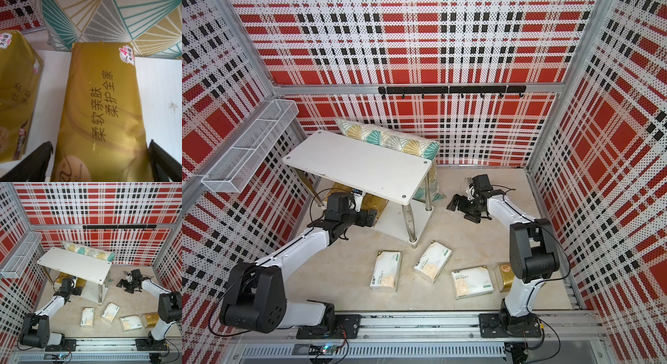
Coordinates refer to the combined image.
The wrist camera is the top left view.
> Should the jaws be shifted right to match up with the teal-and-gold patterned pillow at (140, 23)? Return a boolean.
True
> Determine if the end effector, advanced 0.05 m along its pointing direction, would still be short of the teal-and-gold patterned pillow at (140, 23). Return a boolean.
True
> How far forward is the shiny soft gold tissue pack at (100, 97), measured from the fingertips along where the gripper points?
Close to 1.3 cm.
